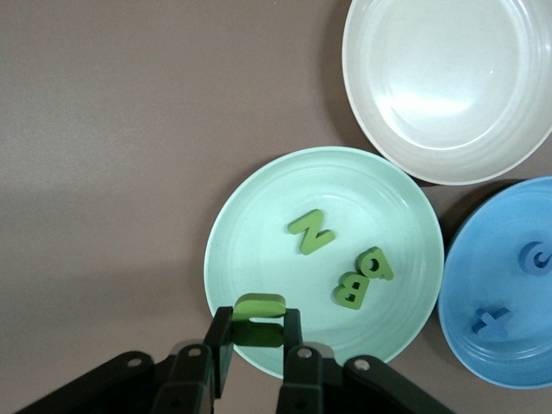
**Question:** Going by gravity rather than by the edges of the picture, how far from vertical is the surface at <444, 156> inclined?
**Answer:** 75 deg

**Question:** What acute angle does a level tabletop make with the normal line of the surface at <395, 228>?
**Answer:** 69 deg

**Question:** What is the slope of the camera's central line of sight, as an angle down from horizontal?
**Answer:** 80 deg

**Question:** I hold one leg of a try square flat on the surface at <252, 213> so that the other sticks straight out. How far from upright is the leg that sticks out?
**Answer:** 19 deg

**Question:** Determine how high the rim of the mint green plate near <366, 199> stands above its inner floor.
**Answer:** 2 cm

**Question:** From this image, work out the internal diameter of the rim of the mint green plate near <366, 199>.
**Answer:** 18 cm

